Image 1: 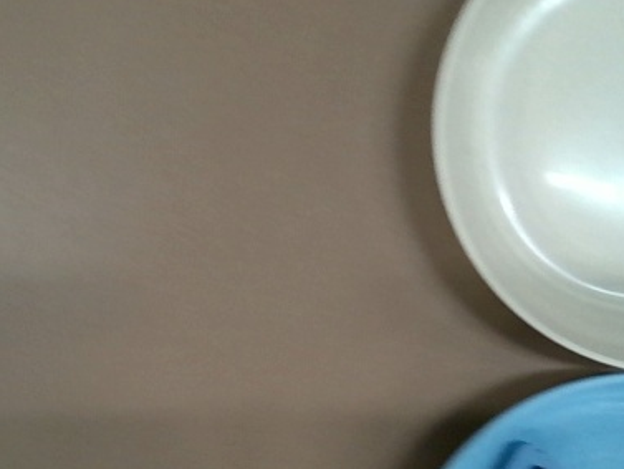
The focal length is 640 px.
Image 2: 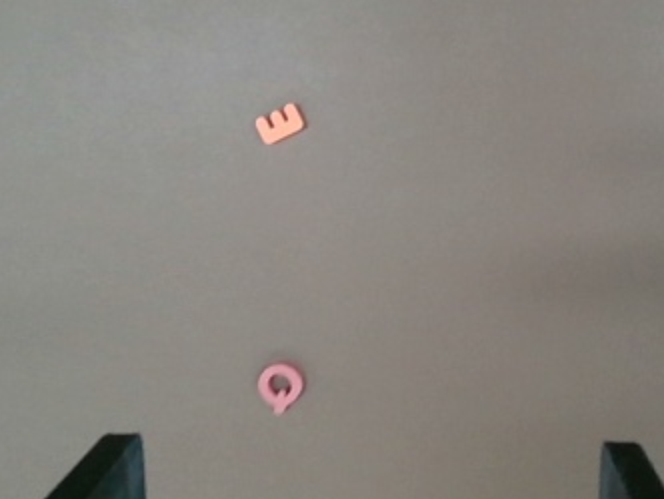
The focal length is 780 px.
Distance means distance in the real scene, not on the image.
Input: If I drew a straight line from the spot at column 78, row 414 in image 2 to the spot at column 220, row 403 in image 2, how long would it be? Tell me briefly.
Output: About 4.5 inches apart.
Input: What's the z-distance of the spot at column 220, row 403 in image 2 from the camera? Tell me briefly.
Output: Estimated at 24.4 inches.
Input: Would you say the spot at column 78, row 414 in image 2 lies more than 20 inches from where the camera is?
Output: yes
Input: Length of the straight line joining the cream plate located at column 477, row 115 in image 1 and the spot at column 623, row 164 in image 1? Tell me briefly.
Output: Roughly 2.7 inches in a straight line.
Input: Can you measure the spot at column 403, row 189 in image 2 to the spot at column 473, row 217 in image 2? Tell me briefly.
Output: I'd say 2.2 inches.
